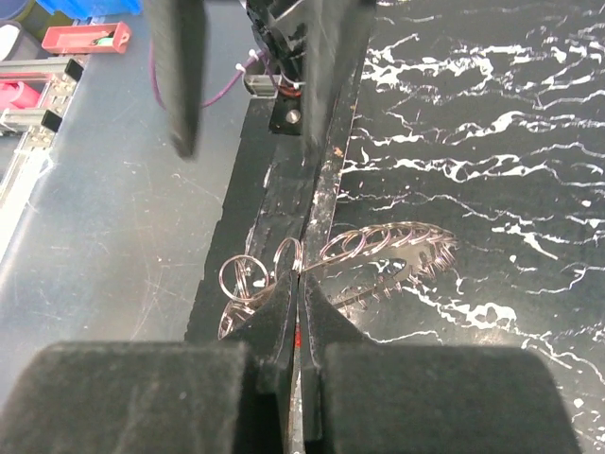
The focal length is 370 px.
Q: Pixel (x=78, y=215) is how far from the camera?
[1] 1071mm
[2] 1983mm
[3] 578mm
[4] 3672mm
A: [3]
Q: How far away does pixel (x=272, y=201) sit from the point where this was shot?
[1] 479mm
[2] 250mm
A: [1]
Q: Estimate depth: pixel (x=296, y=115).
[1] 499mm
[2] 1027mm
A: [1]
Q: I'm checking: pixel (x=106, y=83) further than 1000mm from the camera?
[1] No
[2] Yes
A: [1]
Q: between pixel (x=8, y=221) and pixel (x=152, y=289) which is further from camera
[1] pixel (x=152, y=289)
[2] pixel (x=8, y=221)
A: [2]
